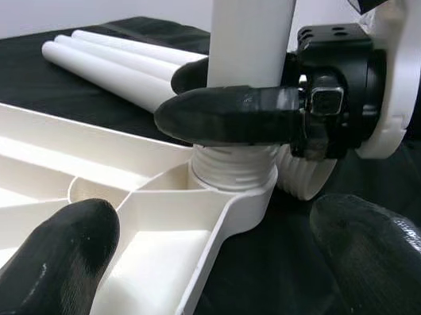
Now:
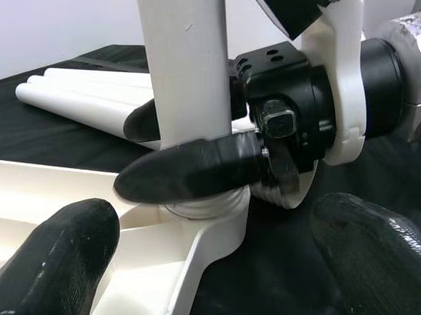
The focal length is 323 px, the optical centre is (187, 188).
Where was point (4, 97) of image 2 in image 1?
[29, 52]
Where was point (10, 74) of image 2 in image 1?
[37, 31]
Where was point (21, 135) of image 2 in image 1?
[44, 92]
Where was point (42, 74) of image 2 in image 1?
[70, 35]
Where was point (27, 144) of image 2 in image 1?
[49, 102]
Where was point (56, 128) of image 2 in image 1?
[79, 91]
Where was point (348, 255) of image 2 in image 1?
on the gripper
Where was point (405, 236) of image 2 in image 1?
on the gripper
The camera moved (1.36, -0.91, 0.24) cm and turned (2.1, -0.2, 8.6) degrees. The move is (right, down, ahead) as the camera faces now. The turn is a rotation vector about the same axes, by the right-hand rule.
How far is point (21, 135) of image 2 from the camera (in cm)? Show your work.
Same point in image 1: (44, 92)
Lens distortion: small
Without the rotation = (44, 92) rotated by (-2.1, 0.2, -8.6) degrees = (35, 127)
Shift in x = 35 - 21 = 14 px
Pixels from centre = 35 - 187 = -152 px
Depth = (focal length * move right - pixels from centre * move ahead) / shift = (323 * 1.36 - (-152) * 0.24) / 14 = (439.28 - (-36.48)) / 14 = 475.76 / 14 = 34.0 cm
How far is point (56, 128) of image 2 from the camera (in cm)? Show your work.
Same point in image 1: (79, 91)
Lens distortion: small
Without the rotation = (79, 91) rotated by (-2.1, 0.2, -8.6) degrees = (69, 121)
Shift in x = 69 - 56 = 13 px
Pixels from centre = 69 - 187 = -118 px
Depth = (focal length * move right - pixels from centre * move ahead) / shift = (323 * 1.36 - (-118) * 0.24) / 13 = (439.28 - (-28.32)) / 13 = 467.6 / 13 = 36.0 cm
